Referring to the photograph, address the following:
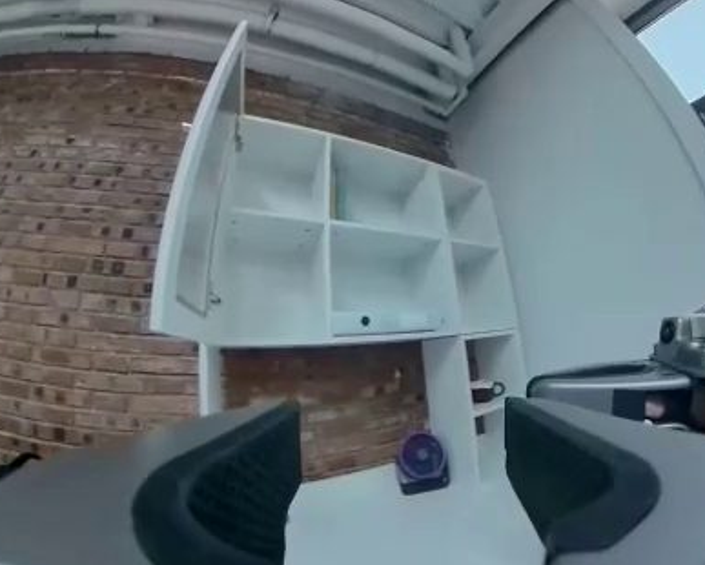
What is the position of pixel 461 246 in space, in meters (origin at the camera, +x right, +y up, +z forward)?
(0.406, 0.133, 0.967)

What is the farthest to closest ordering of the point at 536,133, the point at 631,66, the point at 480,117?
the point at 480,117, the point at 536,133, the point at 631,66

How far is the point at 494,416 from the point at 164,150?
1775mm

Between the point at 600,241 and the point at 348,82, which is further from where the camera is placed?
the point at 348,82

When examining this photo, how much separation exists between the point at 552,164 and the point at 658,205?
1.601 feet

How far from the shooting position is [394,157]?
96.4cm

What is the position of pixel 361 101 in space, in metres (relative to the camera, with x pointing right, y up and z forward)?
(0.017, 1.067, 1.447)

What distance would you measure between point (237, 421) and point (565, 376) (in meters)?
0.203

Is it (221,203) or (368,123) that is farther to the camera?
(368,123)

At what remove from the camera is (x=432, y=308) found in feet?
3.146

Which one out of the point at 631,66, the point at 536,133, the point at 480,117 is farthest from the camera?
the point at 480,117

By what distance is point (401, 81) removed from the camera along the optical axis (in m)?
1.308

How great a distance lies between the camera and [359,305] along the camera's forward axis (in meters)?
1.027

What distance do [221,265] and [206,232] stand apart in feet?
0.585

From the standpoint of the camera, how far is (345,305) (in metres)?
1.009

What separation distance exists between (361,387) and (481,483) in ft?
1.834

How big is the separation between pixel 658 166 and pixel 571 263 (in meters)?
0.491

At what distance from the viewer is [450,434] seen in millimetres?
876

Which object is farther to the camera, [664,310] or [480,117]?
[480,117]

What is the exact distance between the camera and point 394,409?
1048mm

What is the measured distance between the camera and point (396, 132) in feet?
4.835

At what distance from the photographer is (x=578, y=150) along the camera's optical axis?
2.641ft

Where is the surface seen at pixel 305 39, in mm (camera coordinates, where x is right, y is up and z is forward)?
(-271, 1102, 1022)
